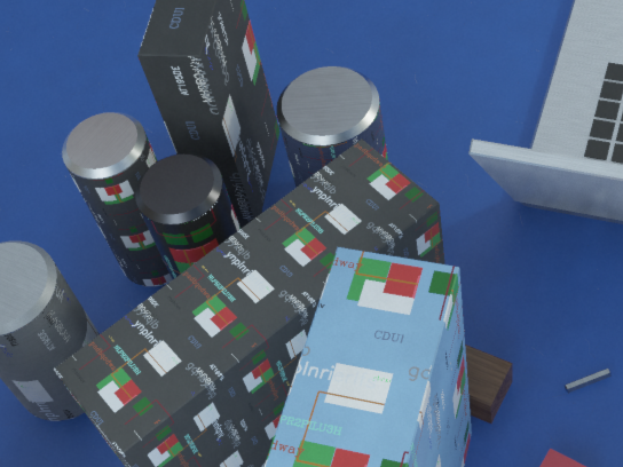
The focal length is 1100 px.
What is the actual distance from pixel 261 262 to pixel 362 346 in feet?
0.349

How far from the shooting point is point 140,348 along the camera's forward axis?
1.895 feet

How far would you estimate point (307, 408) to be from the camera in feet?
1.631

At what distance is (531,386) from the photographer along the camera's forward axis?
2.286ft

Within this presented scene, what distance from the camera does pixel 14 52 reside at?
943 mm

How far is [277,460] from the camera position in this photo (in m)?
0.485

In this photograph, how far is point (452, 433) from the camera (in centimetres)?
60.0

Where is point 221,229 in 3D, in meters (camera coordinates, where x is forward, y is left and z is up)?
(0.672, 0.054, 0.002)

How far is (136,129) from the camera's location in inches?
27.16

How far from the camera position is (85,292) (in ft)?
2.594

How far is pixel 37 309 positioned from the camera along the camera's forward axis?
0.641 meters

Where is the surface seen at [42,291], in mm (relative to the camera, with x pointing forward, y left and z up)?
(645, 155, -33)

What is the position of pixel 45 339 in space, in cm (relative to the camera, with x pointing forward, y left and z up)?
(65.8, 15.7, -6.3)
